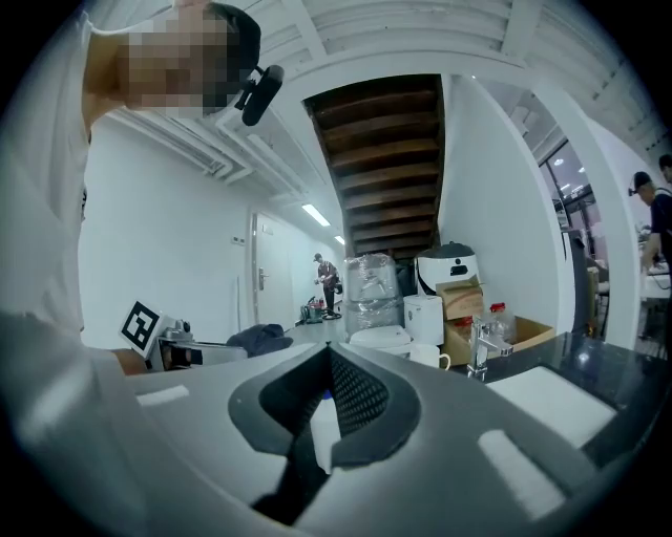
[request] Who is nearer to the camera, pixel (271, 229) or pixel (389, 136)? Tell me briefly.
[reply] Pixel (389, 136), by the look of it.
[request] Who is nearer to the camera, pixel (434, 231) or pixel (324, 222)? Tell me briefly.
[reply] Pixel (434, 231), by the look of it.
[request] Who is nearer to the camera, pixel (362, 179) or pixel (477, 288)? Tell me briefly.
[reply] Pixel (477, 288), by the look of it.
[request] Can you tell how far pixel (290, 314) is from the camera? Tell me briefly.
[reply] The camera is 282 cm from pixel (290, 314).
[request] How far apart, point to point, are pixel (271, 229) and pixel (290, 314)? Tell me briefly.
[reply] Looks like 156 cm.
[request] Roughly how far is pixel (434, 231) from pixel (324, 222) in the actual scene? Tell me briefly.
[reply] That's roughly 227 cm.
[request] Determine the distance from pixel (389, 136) to pixel (362, 179). Tell me briefly.
[reply] My estimate is 53 cm.
